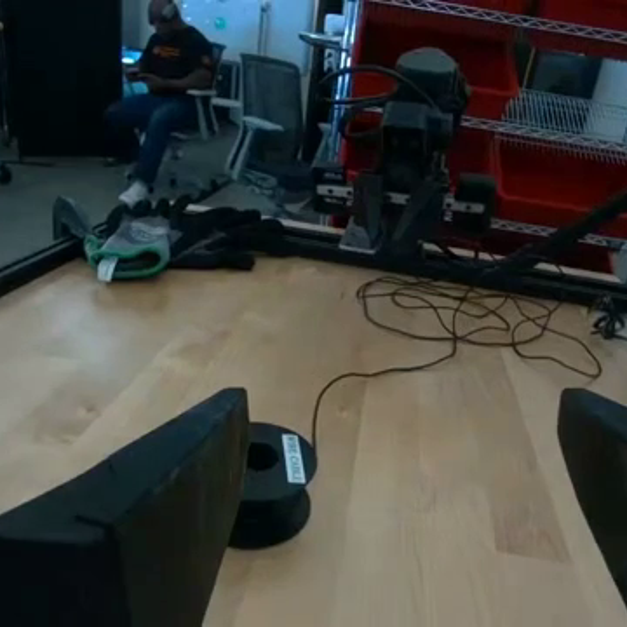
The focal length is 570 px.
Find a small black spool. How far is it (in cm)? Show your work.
Position in the image: (272, 516)
Edges: (265, 548), (288, 430)
Apparent size = sqrt((288 - 265)^2 + (548 - 430)^2) = 120 px
Physical size: about 6.5 cm
Distance from the camera = focal length * physical size / apparent size = 570 * 6.5 / 120 = 30.9 cm
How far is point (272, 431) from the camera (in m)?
0.332
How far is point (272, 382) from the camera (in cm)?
44.9
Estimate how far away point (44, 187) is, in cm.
379.4
